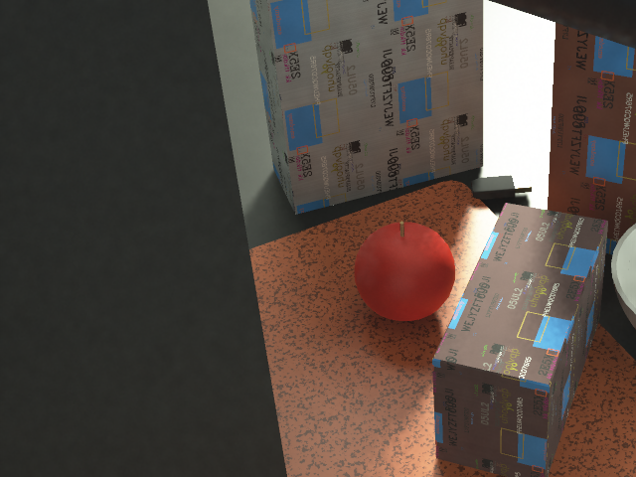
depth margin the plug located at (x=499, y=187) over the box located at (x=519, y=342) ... 218 millimetres
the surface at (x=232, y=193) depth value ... 493 millimetres
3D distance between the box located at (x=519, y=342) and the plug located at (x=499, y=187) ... 236 millimetres
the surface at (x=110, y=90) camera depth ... 446 millimetres
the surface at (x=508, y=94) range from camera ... 919 millimetres
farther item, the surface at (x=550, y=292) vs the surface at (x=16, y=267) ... the surface at (x=550, y=292)
